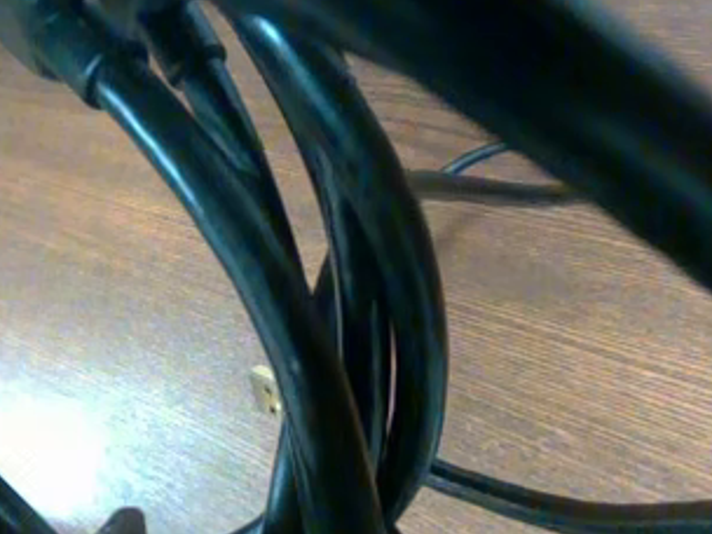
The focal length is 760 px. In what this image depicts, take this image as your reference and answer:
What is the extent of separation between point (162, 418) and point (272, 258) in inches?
13.59

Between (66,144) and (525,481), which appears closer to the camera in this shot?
(525,481)

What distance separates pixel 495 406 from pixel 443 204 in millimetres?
98

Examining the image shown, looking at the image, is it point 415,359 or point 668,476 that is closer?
point 415,359

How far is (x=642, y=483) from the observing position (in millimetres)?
293

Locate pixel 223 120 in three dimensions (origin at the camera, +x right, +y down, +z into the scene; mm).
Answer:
(-15, -16, 82)

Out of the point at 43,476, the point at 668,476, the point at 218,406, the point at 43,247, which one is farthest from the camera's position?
the point at 43,247

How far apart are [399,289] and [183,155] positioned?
1.12 inches

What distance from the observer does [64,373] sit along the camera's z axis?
44.7 centimetres

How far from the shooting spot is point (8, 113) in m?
0.568

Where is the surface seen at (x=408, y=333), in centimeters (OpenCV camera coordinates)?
(0.6, 0.8, 9.1)

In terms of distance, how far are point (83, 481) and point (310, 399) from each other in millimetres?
379

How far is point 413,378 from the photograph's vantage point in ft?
0.307

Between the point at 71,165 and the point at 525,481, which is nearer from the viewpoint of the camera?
the point at 525,481

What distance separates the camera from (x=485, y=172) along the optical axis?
364 millimetres

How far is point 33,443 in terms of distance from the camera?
1.443ft

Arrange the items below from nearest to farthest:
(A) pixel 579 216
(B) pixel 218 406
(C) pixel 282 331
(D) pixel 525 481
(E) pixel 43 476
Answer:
(C) pixel 282 331, (D) pixel 525 481, (A) pixel 579 216, (B) pixel 218 406, (E) pixel 43 476

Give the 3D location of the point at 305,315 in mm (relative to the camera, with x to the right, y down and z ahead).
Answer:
(-6, 5, 82)

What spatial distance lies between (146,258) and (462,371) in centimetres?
20.9

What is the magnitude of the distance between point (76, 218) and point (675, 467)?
0.374 metres

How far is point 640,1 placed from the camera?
1.170 feet

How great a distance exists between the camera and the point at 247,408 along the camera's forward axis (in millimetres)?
380

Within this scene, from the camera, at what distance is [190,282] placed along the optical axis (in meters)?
0.423
